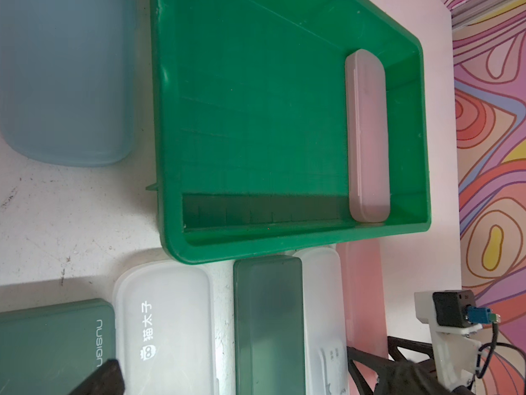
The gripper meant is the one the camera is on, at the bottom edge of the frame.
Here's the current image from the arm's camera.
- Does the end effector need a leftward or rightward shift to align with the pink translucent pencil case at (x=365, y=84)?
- I'm going with right.
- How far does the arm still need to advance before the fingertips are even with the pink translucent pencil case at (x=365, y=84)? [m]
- About 0.344 metres, forward only.
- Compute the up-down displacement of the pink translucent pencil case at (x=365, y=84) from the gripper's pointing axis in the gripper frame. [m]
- Move 0.067 metres up.
